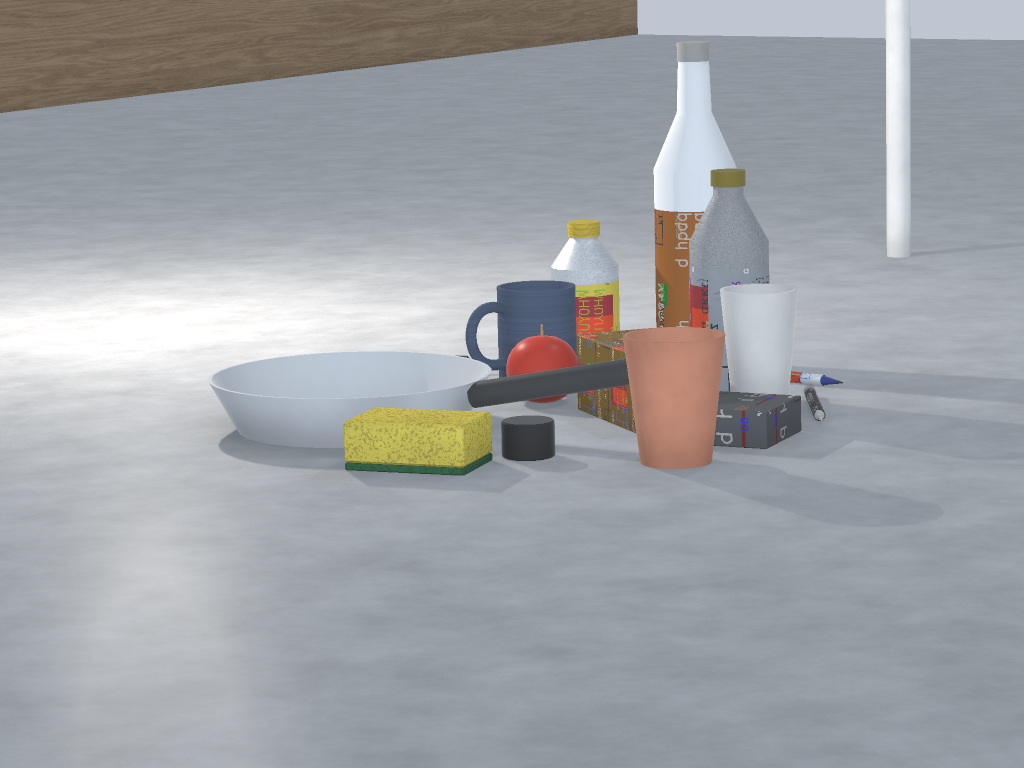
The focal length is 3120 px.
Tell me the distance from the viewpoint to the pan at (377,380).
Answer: 274cm
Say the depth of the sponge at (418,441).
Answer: 244cm
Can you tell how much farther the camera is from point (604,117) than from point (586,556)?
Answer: 339cm
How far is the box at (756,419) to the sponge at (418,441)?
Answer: 28cm
